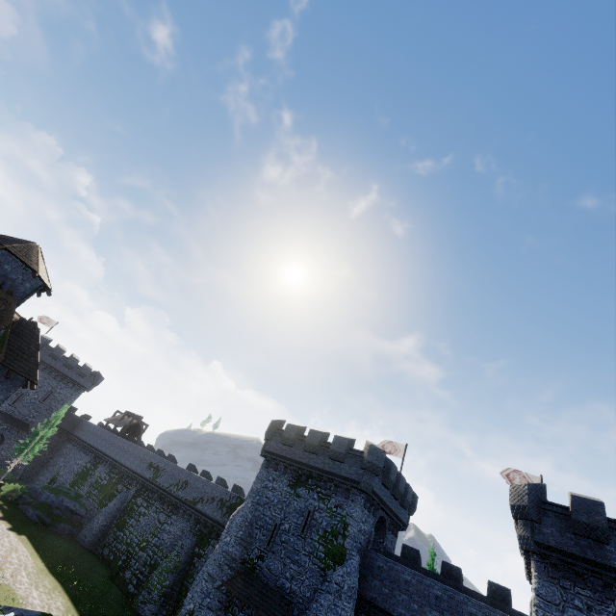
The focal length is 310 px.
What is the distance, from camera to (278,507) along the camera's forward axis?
24.3 metres

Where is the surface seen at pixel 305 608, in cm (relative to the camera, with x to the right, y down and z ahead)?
(-15, 1868, 1912)

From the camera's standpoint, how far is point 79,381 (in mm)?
50969

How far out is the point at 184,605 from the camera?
853 inches

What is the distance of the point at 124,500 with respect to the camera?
36156mm

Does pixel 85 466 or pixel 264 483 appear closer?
pixel 264 483

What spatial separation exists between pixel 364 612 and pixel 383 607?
160cm

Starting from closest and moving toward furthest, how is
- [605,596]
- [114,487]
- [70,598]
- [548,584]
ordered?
1. [605,596]
2. [548,584]
3. [70,598]
4. [114,487]

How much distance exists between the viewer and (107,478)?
4044 centimetres

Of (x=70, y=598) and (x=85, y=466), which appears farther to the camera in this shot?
(x=85, y=466)

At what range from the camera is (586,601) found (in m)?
14.6

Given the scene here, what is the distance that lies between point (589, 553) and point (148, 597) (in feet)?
102

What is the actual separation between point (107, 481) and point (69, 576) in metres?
17.0

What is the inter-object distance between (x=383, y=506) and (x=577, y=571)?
11.9 metres

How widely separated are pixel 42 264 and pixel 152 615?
29.6m

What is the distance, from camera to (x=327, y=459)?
974 inches

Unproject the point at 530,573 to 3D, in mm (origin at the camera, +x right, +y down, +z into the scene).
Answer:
(12050, 14340, 16656)

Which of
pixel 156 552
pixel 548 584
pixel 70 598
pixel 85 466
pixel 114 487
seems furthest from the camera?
pixel 85 466

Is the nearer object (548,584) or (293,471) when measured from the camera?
(548,584)

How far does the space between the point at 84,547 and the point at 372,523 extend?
31.2 metres

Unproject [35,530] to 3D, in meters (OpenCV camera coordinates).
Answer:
(-26.51, 21.65, 29.92)

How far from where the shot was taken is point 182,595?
26031 mm

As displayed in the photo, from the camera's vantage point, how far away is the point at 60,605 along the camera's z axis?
20.0 meters
